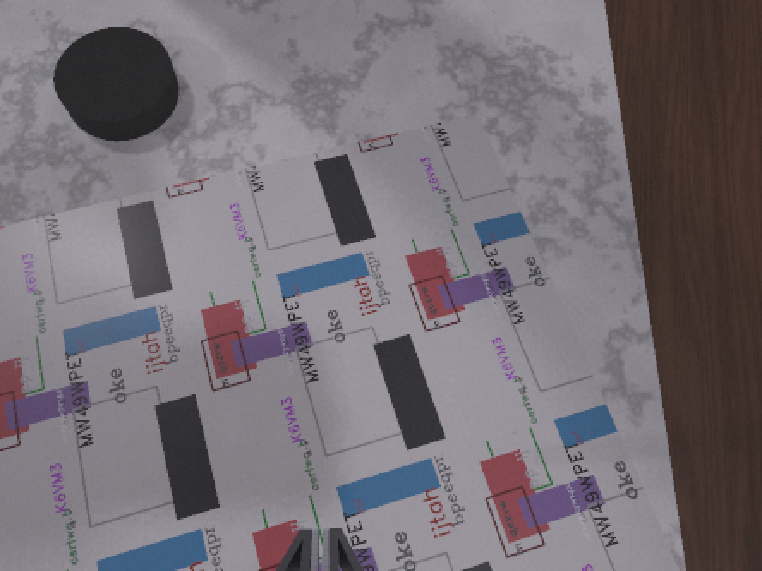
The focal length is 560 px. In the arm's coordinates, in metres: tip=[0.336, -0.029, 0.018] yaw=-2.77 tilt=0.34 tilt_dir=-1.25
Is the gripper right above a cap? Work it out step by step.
Cap: at (117, 83)
Where the gripper would land: (320, 529)
Gap right in the image ≈ -0.080 m
Gap up in the image ≈ 0.169 m
Image right, in the arm's axes = (cos(yaw), sin(yaw)) = (cos(-2.77), sin(-2.77)) = (-0.932, -0.363)
Image up, in the arm's axes = (-sin(yaw), cos(yaw)) = (0.363, -0.932)
Move = gap right * image right + gap up * image up = -0.080 * (-0.932, -0.363) + 0.169 * (0.363, -0.932) = (0.136, -0.128) m
New position = tip + move = (0.336, -0.029) + (0.136, -0.128) = (0.472, -0.157) m
Distance to move = sqrt(0.136^2 + (-0.128)^2) = 0.187 m
Lined up (within 0.02 m)? 0.187 >= 0.02, so no
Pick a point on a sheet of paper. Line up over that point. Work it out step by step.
Sheet of paper: at (215, 407)
Where the gripper would land: (320, 529)
Gap right in the image ≈ -0.037 m
Gap up in the image ≈ 0.041 m
Image right, in the arm's axes = (cos(yaw), sin(yaw)) = (cos(-2.77), sin(-2.77)) = (-0.932, -0.363)
Image up, in the arm's axes = (-sin(yaw), cos(yaw)) = (0.363, -0.932)
Move = gap right * image right + gap up * image up = -0.037 * (-0.932, -0.363) + 0.041 * (0.363, -0.932) = (0.049, -0.025) m
New position = tip + move = (0.336, -0.029) + (0.049, -0.025) = (0.385, -0.054) m
Distance to move = sqrt(0.049^2 + (-0.025)^2) = 0.055 m
Lined up before moving (within 0.02 m)? 0.055 >= 0.02, so no
